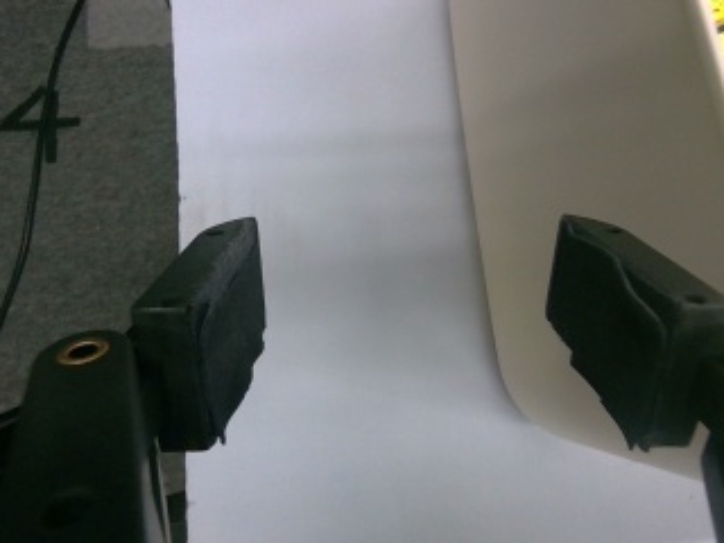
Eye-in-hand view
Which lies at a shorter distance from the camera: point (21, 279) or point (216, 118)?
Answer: Point (216, 118) is nearer.
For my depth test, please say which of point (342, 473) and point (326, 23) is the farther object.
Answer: Point (326, 23).
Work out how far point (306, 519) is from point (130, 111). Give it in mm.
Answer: Best guess: 902mm.
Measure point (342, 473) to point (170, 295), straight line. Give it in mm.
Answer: My estimate is 144mm.
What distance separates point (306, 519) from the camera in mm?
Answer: 193mm from the camera.
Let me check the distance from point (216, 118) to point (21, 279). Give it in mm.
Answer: About 772mm, straight-line.
